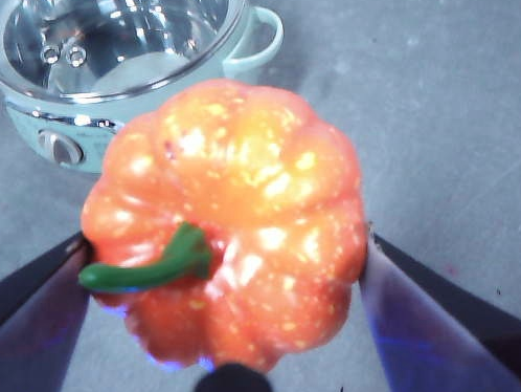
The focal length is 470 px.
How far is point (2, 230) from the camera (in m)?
0.460
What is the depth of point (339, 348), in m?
0.369
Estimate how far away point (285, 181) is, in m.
0.116
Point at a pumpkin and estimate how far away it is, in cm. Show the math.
Pixel: (229, 224)
Edges: (83, 212), (365, 235)
Size in the image = √((365 - 83)² + (235 - 212)²) = 283 px
Physical size ≈ 7.6 cm
Depth = focal length × physical size / size in the image = 470 × 7.6 / 283 = 12.6 cm
